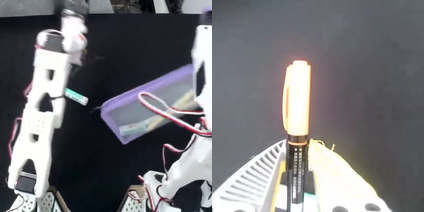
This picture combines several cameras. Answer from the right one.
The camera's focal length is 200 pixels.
Comparing the point at <288, 55> and the point at <314, 151>, the more distant object is the point at <288, 55>.
The distance between the lens and the orange cap at <297, 97> is 12.2 cm.
In camera coordinates, the point at <372, 111> has a depth of 22.9 cm.
